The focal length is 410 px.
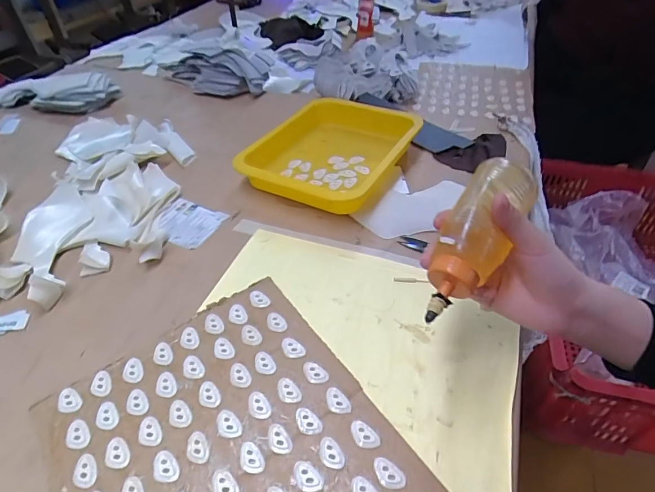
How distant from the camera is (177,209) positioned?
543 mm

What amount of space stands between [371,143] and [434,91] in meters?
0.315

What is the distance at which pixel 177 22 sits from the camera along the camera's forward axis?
1.077m

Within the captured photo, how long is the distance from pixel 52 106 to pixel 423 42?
2.796 ft

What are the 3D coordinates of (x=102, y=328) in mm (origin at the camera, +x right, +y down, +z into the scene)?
(-229, 83, 418)

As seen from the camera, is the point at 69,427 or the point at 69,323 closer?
the point at 69,427

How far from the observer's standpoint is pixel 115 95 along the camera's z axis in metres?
0.788

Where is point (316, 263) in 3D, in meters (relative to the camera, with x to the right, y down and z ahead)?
(-0.013, 0.020, 0.469)

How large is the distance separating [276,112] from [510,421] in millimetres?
655

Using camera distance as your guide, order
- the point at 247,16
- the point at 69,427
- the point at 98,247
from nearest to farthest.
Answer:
the point at 69,427 → the point at 98,247 → the point at 247,16

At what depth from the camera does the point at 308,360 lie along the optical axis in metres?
0.378

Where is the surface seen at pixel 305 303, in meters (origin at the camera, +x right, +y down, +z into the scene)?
(-0.023, 0.061, 0.431)

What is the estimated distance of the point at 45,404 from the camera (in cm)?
35.6

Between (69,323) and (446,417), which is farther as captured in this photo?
(69,323)

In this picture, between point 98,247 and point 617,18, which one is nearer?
point 98,247

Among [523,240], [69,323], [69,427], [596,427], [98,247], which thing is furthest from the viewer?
[596,427]

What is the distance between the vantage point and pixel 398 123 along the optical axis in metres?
0.630

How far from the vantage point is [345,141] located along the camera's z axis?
665 mm

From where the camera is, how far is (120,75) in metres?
0.871

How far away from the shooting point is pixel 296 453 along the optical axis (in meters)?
0.324

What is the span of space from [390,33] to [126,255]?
3.329 ft

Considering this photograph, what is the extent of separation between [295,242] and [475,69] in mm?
712

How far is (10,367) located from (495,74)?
0.985m
